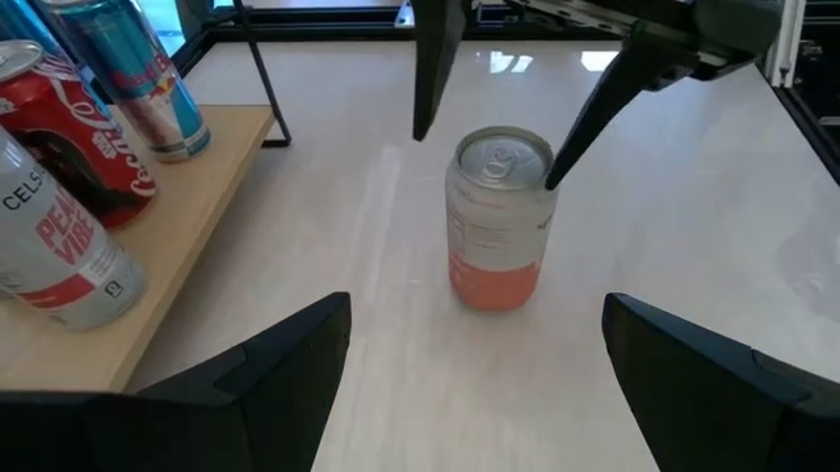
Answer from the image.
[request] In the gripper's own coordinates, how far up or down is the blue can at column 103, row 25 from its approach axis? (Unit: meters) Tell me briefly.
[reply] 0.095 metres up relative to the gripper axis.
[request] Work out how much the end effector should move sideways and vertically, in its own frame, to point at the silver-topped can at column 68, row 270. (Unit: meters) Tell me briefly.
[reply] Go 0.207 metres left and 0.040 metres down.
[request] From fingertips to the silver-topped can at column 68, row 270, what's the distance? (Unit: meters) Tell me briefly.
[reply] 0.240 metres, roughly.
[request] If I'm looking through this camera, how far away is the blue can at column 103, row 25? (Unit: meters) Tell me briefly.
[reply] Its depth is about 0.284 metres.
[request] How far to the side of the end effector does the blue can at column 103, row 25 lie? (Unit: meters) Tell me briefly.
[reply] Just about 0.227 metres left.
